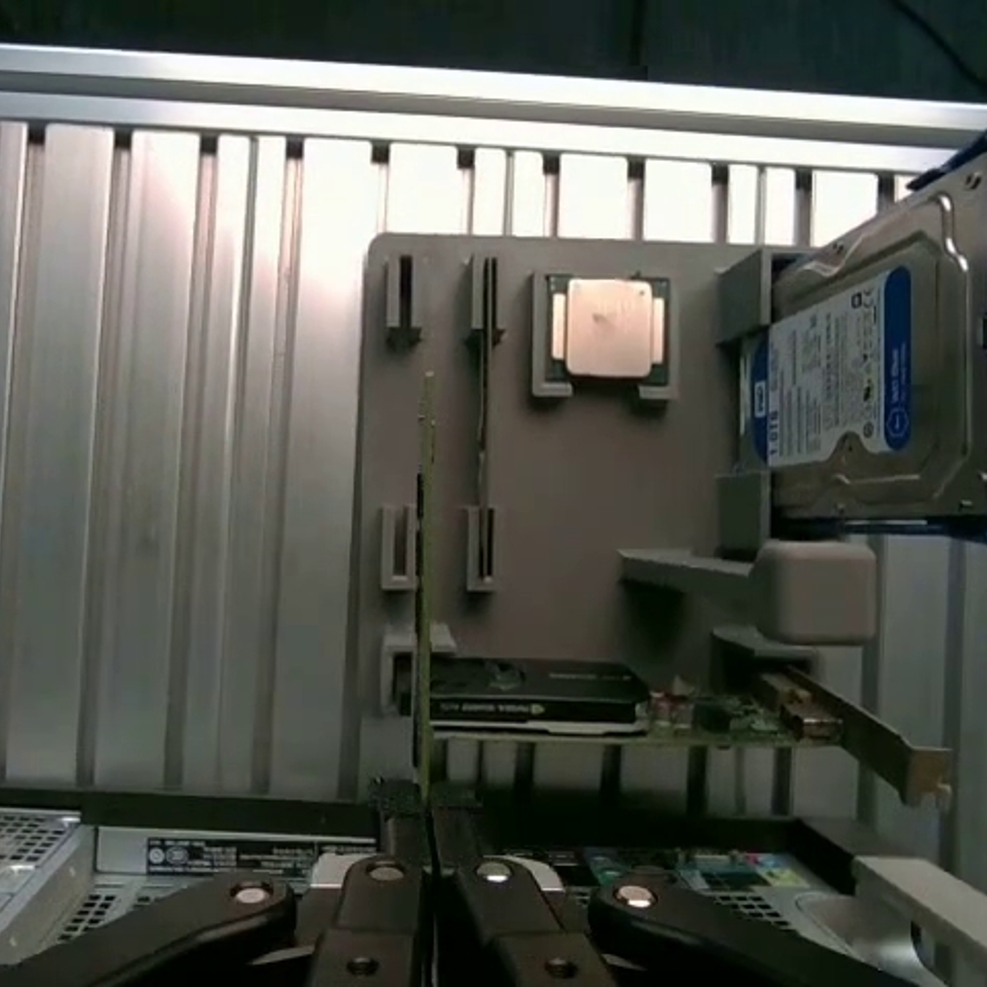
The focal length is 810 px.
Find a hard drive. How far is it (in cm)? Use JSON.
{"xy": [889, 381], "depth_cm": 25.8}
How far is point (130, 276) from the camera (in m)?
0.369
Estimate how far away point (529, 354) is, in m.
0.363
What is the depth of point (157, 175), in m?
0.371
